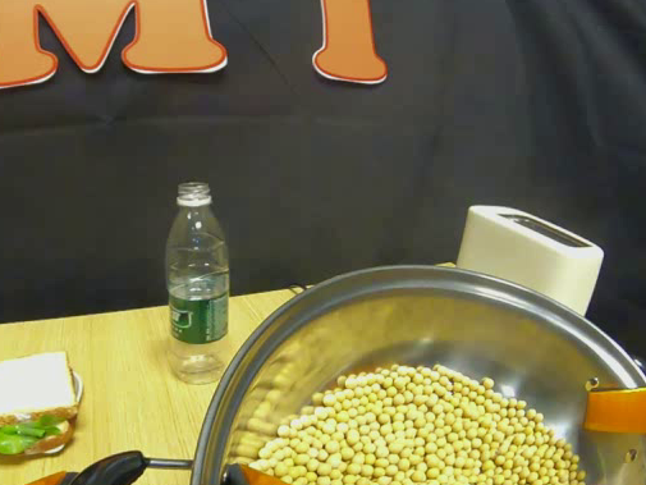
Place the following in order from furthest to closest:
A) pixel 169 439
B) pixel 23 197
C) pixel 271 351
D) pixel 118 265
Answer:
pixel 118 265
pixel 23 197
pixel 169 439
pixel 271 351

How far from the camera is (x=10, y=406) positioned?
0.780ft

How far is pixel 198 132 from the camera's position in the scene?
1.764 feet

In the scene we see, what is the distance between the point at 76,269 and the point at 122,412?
0.32 m

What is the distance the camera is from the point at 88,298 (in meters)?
0.56

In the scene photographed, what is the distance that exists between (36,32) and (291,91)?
1.225ft

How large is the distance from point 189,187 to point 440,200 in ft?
1.90

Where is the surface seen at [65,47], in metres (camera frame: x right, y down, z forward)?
(-0.303, -0.310, 0.411)

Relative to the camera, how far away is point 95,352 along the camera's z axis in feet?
1.32

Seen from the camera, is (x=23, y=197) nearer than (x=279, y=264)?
Yes

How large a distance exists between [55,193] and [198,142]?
0.727 ft

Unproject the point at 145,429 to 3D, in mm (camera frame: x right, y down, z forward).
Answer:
(-147, 194, 309)

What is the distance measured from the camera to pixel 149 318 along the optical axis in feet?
1.65

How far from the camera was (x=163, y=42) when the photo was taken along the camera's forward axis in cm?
47.2

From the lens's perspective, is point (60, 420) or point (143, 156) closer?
point (60, 420)

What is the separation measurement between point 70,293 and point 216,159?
1.089 ft

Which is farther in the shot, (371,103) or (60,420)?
(371,103)

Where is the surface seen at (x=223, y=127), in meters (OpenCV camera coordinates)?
(-0.130, -0.186, 0.549)

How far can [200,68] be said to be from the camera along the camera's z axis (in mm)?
507

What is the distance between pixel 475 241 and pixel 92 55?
22.74 inches

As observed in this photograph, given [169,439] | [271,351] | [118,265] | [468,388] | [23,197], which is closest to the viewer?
[271,351]

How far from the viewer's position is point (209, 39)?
49.6cm

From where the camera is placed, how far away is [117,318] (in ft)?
1.60
